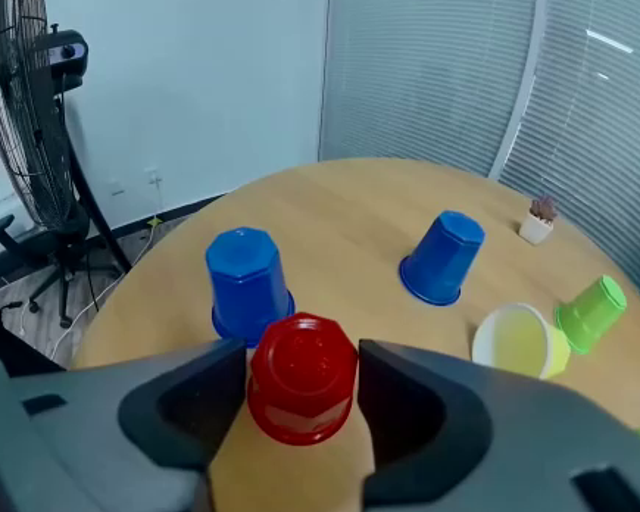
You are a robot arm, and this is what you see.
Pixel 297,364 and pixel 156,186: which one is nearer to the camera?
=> pixel 297,364
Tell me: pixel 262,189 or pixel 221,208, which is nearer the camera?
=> pixel 221,208
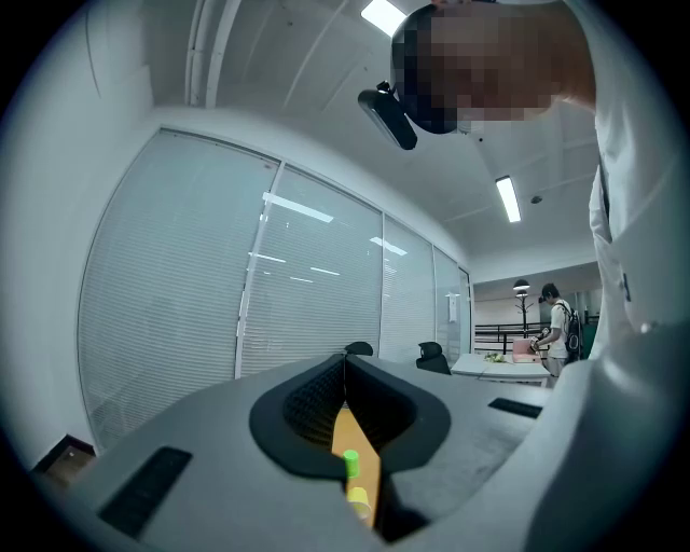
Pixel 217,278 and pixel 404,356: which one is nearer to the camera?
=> pixel 217,278
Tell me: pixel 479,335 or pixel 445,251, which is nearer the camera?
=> pixel 445,251
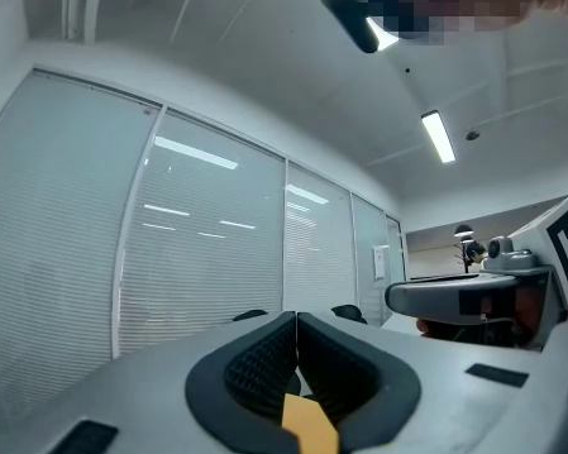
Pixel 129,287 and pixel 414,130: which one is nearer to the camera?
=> pixel 129,287
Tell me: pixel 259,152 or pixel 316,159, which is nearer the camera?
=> pixel 259,152
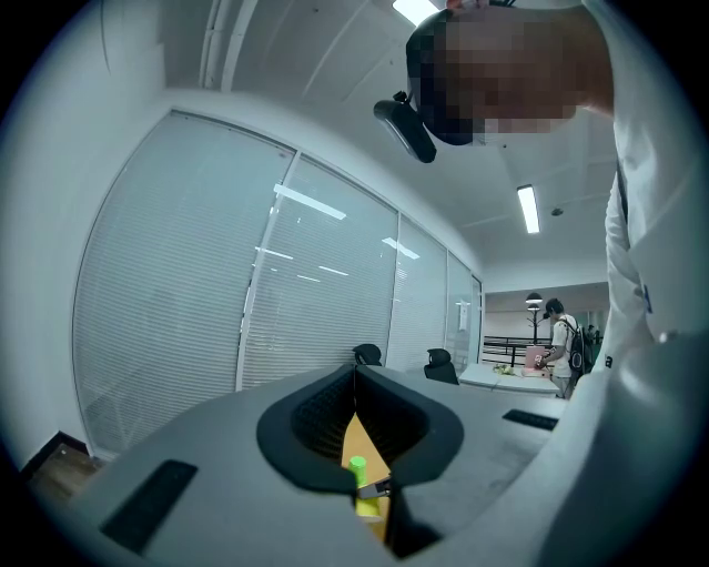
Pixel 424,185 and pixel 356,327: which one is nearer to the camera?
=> pixel 356,327
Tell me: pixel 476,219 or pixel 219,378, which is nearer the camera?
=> pixel 219,378
